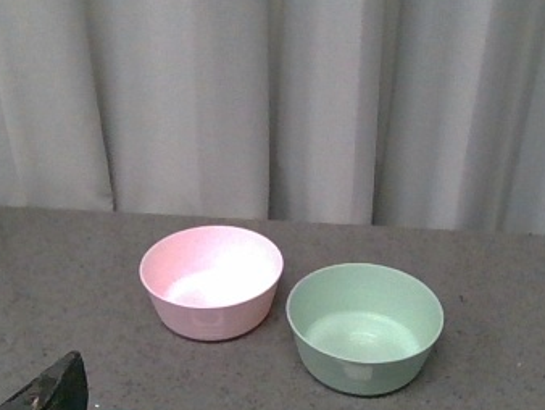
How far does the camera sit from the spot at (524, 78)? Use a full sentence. Measured from the camera, the spot at (524, 78) is 64.9 centimeters away.
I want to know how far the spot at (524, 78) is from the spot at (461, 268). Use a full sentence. The real-world distance between the spot at (524, 78) and the spot at (461, 268) is approximately 20.7 centimeters.
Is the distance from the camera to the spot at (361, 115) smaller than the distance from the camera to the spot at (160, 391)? No.
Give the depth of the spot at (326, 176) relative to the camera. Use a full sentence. Looking through the camera, the spot at (326, 176) is about 67.9 centimeters away.
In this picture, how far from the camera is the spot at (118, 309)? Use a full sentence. The spot at (118, 309) appears at a camera distance of 55.9 centimeters.
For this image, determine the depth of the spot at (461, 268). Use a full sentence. The range from the camera to the spot at (461, 268) is 61.3 centimeters.
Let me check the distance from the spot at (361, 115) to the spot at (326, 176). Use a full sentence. Measured point to point, the spot at (361, 115) and the spot at (326, 176) are 8.1 centimeters apart.
